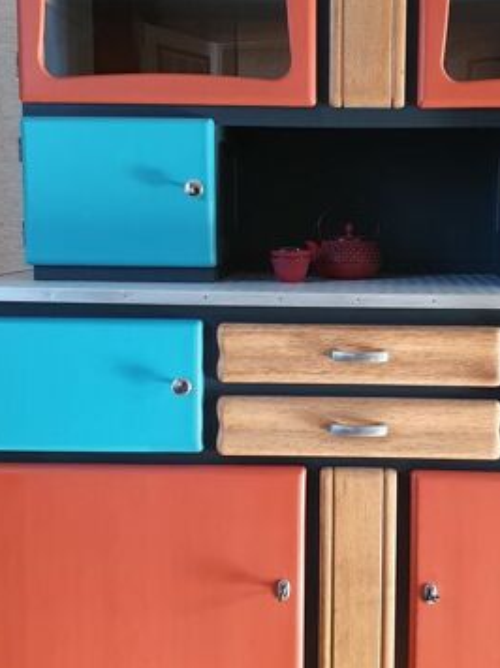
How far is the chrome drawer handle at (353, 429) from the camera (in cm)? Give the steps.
Endpoints: (327, 430), (388, 431)
Physical size ≈ 9.3 cm
Size in the image = √((388 - 327)² + (431 - 430)²) = 61 px
Focal length ≈ 900 px
Depth = focal length × physical size / size in the image = 900 × 9.3 / 61 = 137.2 cm
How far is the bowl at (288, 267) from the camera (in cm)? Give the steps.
Endpoints: (270, 262), (312, 262)
Physical size ≈ 7.1 cm
Size in the image = 312 - 270 = 42 px
Depth = focal length × physical size / size in the image = 900 × 7.1 / 42 = 152.1 cm
